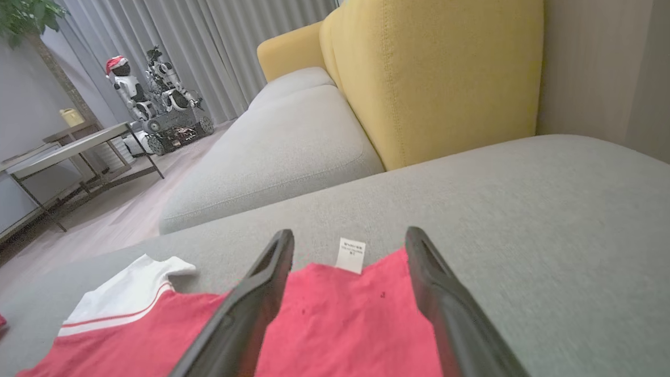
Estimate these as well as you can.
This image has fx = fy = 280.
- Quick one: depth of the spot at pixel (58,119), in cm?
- Depth: 272.5 centimeters.
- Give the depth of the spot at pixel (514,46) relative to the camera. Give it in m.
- About 0.479 meters from the camera.
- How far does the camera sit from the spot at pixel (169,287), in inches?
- Roughly 11.7 inches from the viewpoint.
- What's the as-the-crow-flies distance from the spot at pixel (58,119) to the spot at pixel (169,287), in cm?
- Around 354.2 centimeters, point to point.
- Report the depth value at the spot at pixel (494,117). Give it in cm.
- Looks like 53.3 centimeters.
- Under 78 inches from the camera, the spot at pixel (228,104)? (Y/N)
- N
